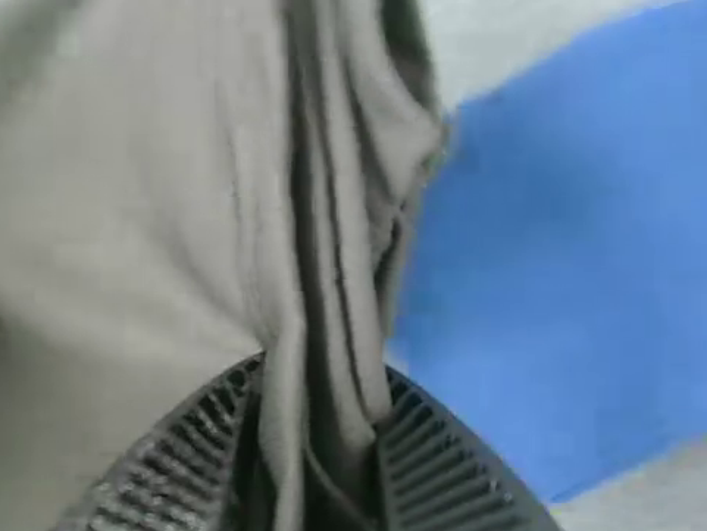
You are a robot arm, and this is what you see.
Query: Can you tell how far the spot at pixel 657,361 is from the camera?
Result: 22.4 centimeters
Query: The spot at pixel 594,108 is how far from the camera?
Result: 23.4 centimeters
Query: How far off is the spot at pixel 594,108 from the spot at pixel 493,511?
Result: 18.0 centimeters
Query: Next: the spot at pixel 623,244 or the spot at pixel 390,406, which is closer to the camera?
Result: the spot at pixel 390,406
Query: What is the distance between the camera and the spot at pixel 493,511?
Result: 9.1 centimeters
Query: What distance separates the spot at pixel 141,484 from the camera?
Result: 9.2 centimeters
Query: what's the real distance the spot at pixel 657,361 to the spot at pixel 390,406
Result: 14.4 centimeters
